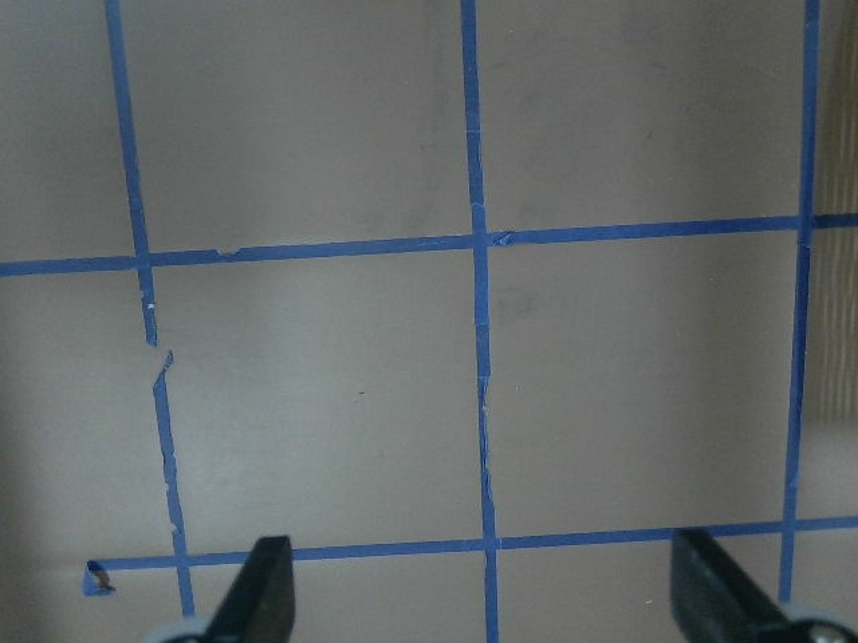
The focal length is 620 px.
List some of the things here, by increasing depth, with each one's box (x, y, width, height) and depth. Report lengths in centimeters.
1. blue tape: [105, 0, 52, 347], 42.8 cm
2. blue tape: [779, 0, 40, 603], 44.5 cm
3. blue tape: [491, 216, 307, 30], 45.1 cm
4. blue tape: [460, 0, 39, 643], 45.1 cm
5. blue tape: [150, 234, 323, 33], 45.1 cm
6. blue tape: [0, 256, 137, 21], 45.2 cm
7. blue tape: [153, 351, 41, 265], 46.9 cm
8. blue tape: [500, 521, 282, 28], 49.1 cm
9. blue tape: [795, 516, 63, 16], 49.1 cm
10. blue tape: [87, 556, 90, 16], 49.2 cm
11. blue tape: [294, 539, 190, 21], 49.3 cm
12. blue tape: [188, 552, 61, 15], 49.3 cm

